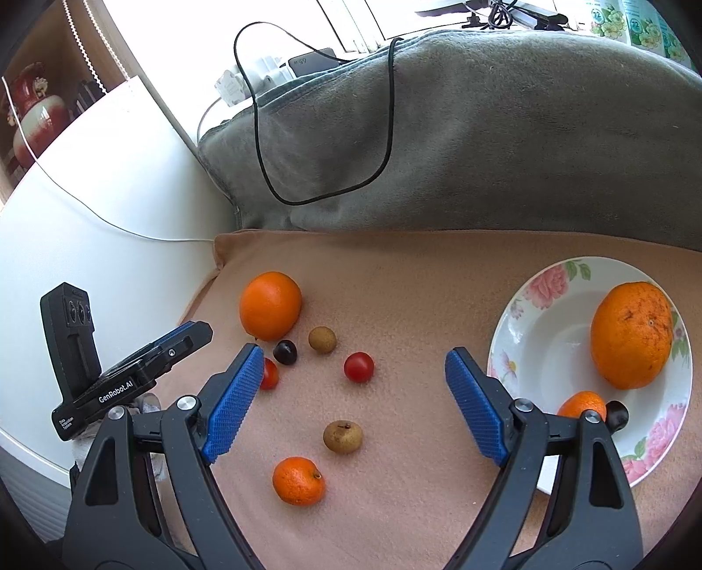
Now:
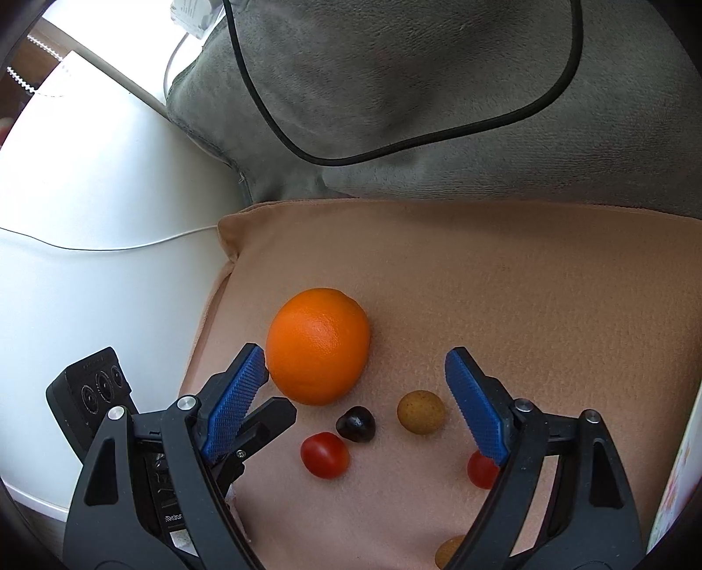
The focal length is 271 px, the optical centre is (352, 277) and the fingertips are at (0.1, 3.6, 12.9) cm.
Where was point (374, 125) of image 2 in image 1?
[318, 187]
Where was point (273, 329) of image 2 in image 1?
[243, 295]
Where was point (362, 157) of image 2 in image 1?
[309, 200]
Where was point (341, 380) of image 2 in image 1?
[281, 326]
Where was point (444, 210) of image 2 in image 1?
[352, 239]
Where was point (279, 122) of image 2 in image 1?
[270, 178]
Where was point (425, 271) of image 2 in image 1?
[337, 271]
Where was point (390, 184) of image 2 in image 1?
[325, 222]
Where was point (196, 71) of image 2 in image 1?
[226, 132]
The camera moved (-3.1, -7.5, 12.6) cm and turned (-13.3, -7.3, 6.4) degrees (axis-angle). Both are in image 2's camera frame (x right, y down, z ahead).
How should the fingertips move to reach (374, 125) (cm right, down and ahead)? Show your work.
Match in image 1: (318, 187)
Lens distortion: too large to triangulate
Depth ≈ 14.2 cm
Right of the camera ≈ 1.3 cm
Down from the camera ≈ -9.0 cm
From the fingertips = (right, down, depth) − fingertips = (1.3, -9.0, 14.2) − (0.1, 3.6, 12.9) = (1.2, -12.6, 1.3) cm
Between the fingers? no
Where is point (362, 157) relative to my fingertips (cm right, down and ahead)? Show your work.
Match in image 1: (309, 200)
Lens distortion: too large to triangulate
Depth ≈ 11.2 cm
Right of the camera ≈ 0.4 cm
Down from the camera ≈ -5.3 cm
From the fingertips = (right, down, depth) − fingertips = (0.4, -5.3, 11.2) − (0.1, 3.6, 12.9) = (0.3, -8.9, -1.7) cm
Between the fingers? no
